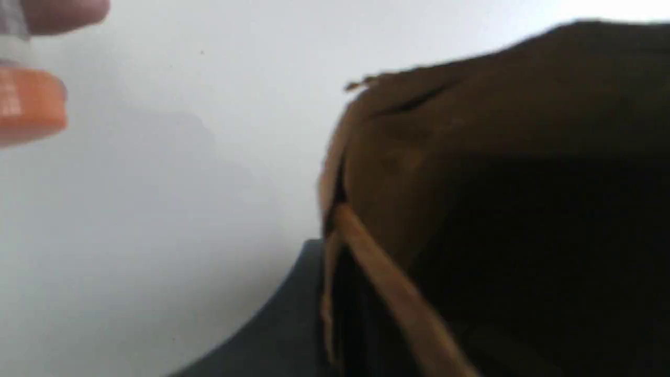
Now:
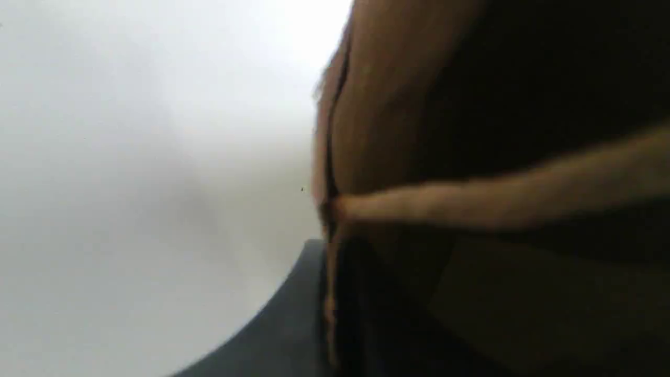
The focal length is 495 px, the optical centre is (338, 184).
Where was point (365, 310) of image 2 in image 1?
on the gripper
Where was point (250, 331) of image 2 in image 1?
on the gripper
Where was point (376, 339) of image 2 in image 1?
on the gripper
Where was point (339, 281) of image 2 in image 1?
on the gripper
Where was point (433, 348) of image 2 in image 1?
on the gripper
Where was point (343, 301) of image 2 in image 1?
on the gripper
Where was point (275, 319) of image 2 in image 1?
on the gripper
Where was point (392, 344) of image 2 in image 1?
on the gripper
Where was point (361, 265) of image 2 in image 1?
on the gripper
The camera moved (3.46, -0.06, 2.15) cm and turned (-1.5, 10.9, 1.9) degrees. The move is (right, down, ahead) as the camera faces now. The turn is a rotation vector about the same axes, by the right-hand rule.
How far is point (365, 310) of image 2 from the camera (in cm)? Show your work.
Match in image 1: it moves with the camera, so can't triangulate
Estimated depth ≈ 8.2 cm
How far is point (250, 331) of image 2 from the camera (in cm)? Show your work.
Match in image 1: it moves with the camera, so can't triangulate
Estimated depth ≈ 7.5 cm
